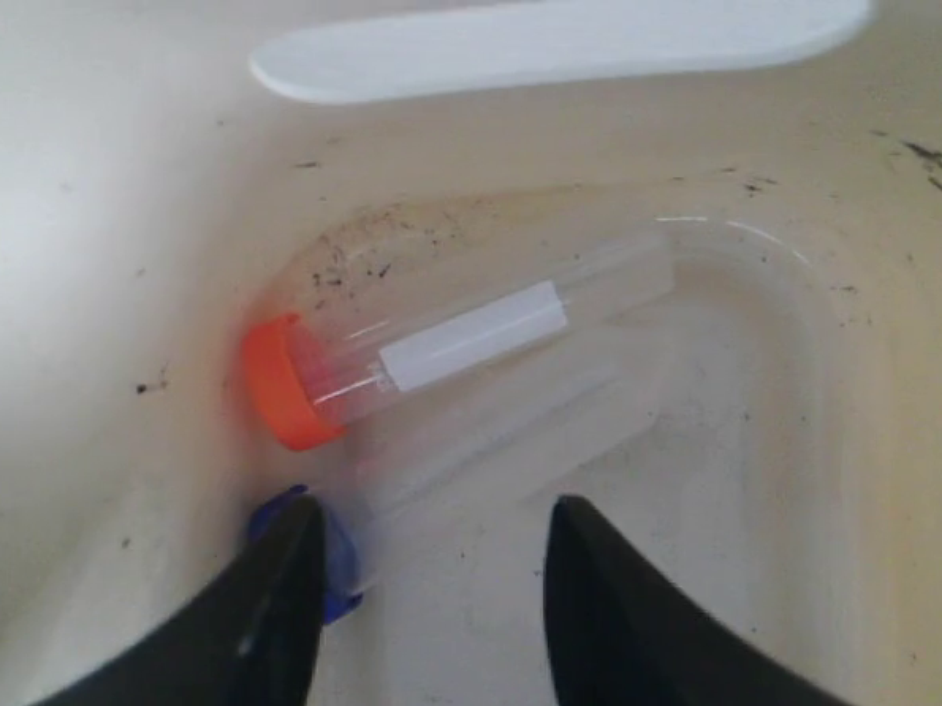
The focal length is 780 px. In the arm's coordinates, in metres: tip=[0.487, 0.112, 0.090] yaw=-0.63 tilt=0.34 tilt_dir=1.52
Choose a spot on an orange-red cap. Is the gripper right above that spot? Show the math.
Orange-red cap: pixel (284, 382)
Going straight down, the gripper lands at: (494, 452)
Error right in the image: about -0.049 m
Error up in the image: about 0.019 m
Image right, in the arm's axes = (cos(yaw), sin(yaw)) = (cos(-0.63), sin(-0.63)) = (0.808, -0.589)
Image up, in the arm's axes = (-sin(yaw), cos(yaw)) = (0.589, 0.808)
Move = error right * image right + error up * image up = -0.049 * (0.808, -0.589) + 0.019 * (0.589, 0.808) = (-0.028, 0.044) m
Goal = tip + move = (0.487, 0.112) + (-0.028, 0.044) = (0.459, 0.156) m
Length of the move = sqrt((-0.028)^2 + 0.044^2) = 0.052 m
Lined up (within 0.02 m)? 0.052 >= 0.02, so no
